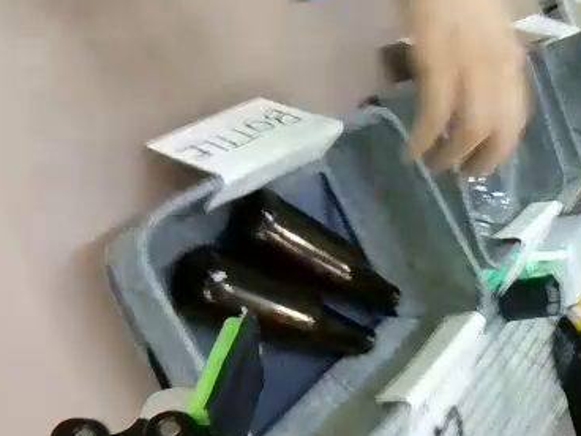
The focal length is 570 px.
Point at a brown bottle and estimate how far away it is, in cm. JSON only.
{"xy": [210, 280], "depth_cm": 39.8}
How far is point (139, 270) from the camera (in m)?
0.332
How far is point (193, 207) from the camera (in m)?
0.391
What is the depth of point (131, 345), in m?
0.393
